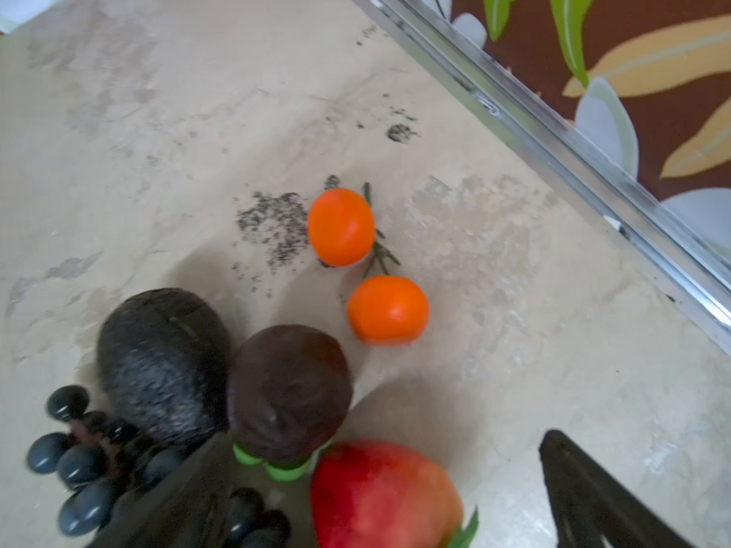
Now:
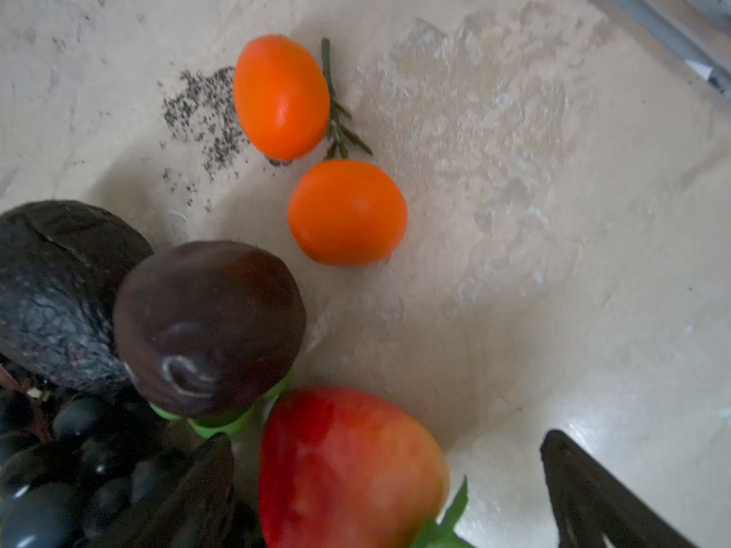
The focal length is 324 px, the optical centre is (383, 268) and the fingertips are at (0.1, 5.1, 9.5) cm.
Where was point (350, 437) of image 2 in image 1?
[395, 474]
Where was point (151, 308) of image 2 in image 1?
[265, 375]
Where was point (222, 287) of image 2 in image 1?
[311, 361]
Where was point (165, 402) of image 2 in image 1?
[264, 446]
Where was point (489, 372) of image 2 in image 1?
[485, 431]
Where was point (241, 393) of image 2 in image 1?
[314, 441]
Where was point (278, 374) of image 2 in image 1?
[335, 428]
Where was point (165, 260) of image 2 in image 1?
[267, 340]
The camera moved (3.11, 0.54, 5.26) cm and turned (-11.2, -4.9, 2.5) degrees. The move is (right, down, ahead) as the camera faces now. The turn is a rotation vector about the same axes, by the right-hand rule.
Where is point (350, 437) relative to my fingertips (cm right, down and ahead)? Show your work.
In image 1: (395, 474)
Lens distortion: small
With the camera's turn undone = (395, 474) rotated by (11.2, 4.9, -2.5) degrees = (427, 394)
Shift in x = 427 − 350 = 77 px
Pixels from centre = 427 − 383 = 44 px
Depth = (focal length × move right − pixels from centre × move ahead) / shift = (324 × 3.11 − 44 × 5.26) / 77 = (1007.64 − 231.44) / 77 = 776.2 / 77 = 10.1 cm
Right of the camera ≈ -1.0 cm
Down from the camera ≈ 4.9 cm
Offset = (right, down, depth) − fingertips = (-1.0, 4.9, 10.1) − (0.1, 5.1, 9.5) = (-1.1, -0.2, 0.6) cm
Is that point where the fingertips would close? maybe
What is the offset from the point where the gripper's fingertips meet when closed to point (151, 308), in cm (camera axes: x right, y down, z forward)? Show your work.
In image 1: (265, 375)
Lens distortion: small
With the camera's turn undone = (265, 375) rotated by (11.2, 4.9, -2.5) degrees = (303, 310)
Shift in x = 303 − 151 = 152 px
Pixels from centre = 303 − 383 = -80 px
Depth = (focal length × move right − pixels from centre × move ahead) / shift = (324 × 3.11 − (-80) × 5.26) / 152 = (1007.64 − (-420.8)) / 152 = 1428.44 / 152 = 9.4 cm
Right of the camera = (x − centre x) × depth / focal length = (151 − 383) × 9.4 / 324 = -6.7 cm
Down from the camera = (y − centre y) × depth / focal length = (308 − 268) × 9.4 / 324 = 1.2 cm
Offset = (right, down, depth) − fingertips = (-6.7, 1.2, 9.4) − (0.1, 5.1, 9.5) = (-6.8, -3.9, -0.1) cm
Is that point where the fingertips would close? no
